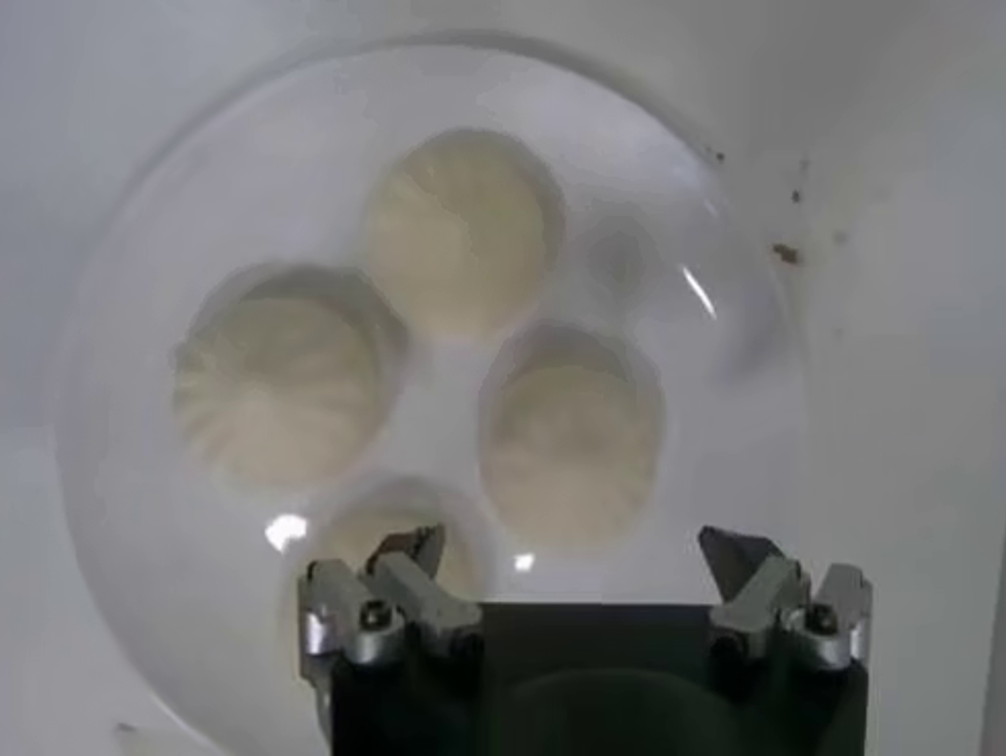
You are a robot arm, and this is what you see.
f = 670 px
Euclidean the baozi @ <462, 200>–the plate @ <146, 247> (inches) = 5
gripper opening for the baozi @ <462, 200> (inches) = 4
